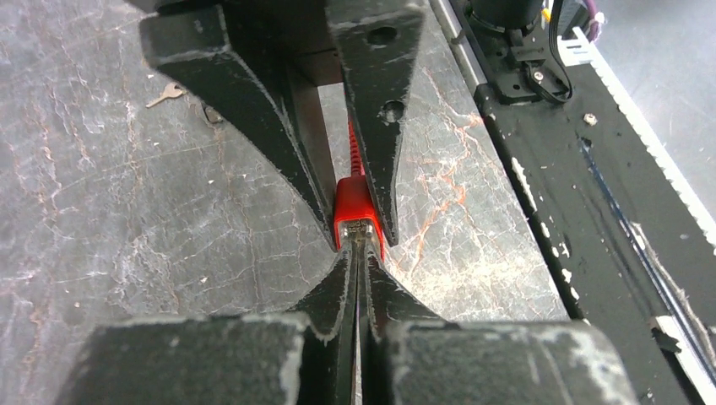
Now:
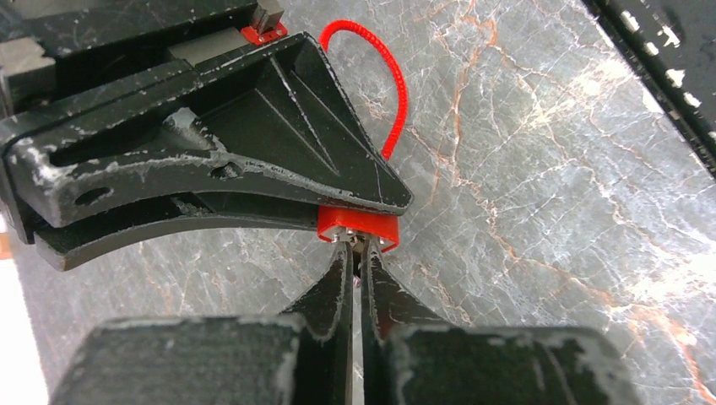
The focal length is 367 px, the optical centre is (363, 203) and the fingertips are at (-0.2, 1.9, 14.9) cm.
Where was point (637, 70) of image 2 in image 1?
[546, 262]
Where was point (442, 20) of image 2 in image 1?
[427, 170]
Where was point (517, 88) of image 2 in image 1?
[471, 240]
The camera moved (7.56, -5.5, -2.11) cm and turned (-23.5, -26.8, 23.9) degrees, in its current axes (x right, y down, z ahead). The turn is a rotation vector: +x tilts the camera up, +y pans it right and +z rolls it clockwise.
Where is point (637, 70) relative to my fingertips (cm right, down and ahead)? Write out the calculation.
Match in image 1: (546, 262)
Lens distortion: small
Without the rotation = (546, 262) rotated by (23.5, 26.8, -23.9) degrees = (861, -84)
Disparity in x = 861 - 637 = 224 px
Pixels from centre = 861 - 363 = 498 px
Depth = (focal length * move right - pixels from centre * move ahead) / disparity = (367 * 7.56 - 498 * (-2.11)) / 224 = (2774.52 - (-1050.78)) / 224 = 3825.3 / 224 = 17.1 cm
Right of the camera: about 13.0 cm
Down from the camera: about -6.3 cm
From the fingertips = (right, down, depth) - fingertips = (13.0, -6.3, 17.1) - (-0.2, 1.9, 14.9) = (13.2, -8.2, 2.2) cm
Would the fingertips close on that exact spot? no
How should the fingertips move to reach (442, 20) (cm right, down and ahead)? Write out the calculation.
Match in image 1: (427, 170)
Lens distortion: small
Without the rotation = (427, 170) rotated by (23.5, 26.8, -23.9) degrees = (595, -106)
Disparity in x = 595 - 442 = 153 px
Pixels from centre = 595 - 363 = 232 px
Depth = (focal length * move right - pixels from centre * move ahead) / disparity = (367 * 7.56 - 232 * (-2.11)) / 153 = (2774.52 - (-489.52)) / 153 = 3264.04 / 153 = 21.3 cm
Right of the camera = (x - centre x) * depth / focal length = (442 - 363) * 21.3 / 367 = 4.6 cm
Down from the camera = (y - centre y) * depth / focal length = (20 - 203) * 21.3 / 367 = -10.6 cm
From the fingertips = (right, down, depth) - fingertips = (4.6, -10.6, 21.3) - (-0.2, 1.9, 14.9) = (4.8, -12.5, 6.4) cm
Would the fingertips close on that exact spot? no
